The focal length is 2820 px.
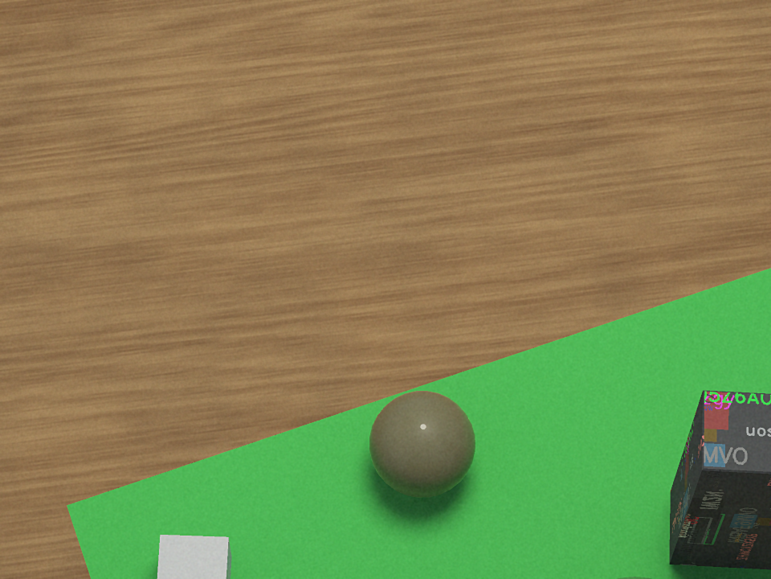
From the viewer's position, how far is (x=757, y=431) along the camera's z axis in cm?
136.4

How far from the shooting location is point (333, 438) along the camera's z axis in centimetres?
153.3

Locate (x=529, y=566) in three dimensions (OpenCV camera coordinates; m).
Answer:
(0.077, 0.148, 1.507)

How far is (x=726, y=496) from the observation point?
1.393 metres

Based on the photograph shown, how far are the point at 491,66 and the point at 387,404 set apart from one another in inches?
9.06

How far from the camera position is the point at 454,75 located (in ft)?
5.299

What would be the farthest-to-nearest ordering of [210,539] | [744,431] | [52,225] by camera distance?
1. [52,225]
2. [210,539]
3. [744,431]

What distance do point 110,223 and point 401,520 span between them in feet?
0.780

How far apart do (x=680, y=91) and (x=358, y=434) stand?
27.7cm

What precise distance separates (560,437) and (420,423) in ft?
0.317

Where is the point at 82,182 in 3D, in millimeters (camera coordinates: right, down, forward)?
(-171, -60, 1589)

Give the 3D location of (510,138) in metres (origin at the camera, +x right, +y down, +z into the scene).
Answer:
(0.071, -0.085, 1.601)

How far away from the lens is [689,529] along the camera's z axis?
1.447m

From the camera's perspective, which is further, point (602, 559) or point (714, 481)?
point (602, 559)

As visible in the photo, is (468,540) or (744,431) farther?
(468,540)

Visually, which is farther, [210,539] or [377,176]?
[377,176]

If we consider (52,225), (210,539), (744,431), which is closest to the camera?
(744,431)

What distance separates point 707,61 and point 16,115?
1.302 ft

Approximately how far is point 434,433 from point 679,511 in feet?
0.438

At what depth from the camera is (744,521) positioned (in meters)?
1.429

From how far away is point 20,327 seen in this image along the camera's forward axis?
1.557 m

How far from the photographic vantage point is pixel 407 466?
1.477 meters

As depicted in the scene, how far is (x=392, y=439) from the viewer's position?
4.853 feet
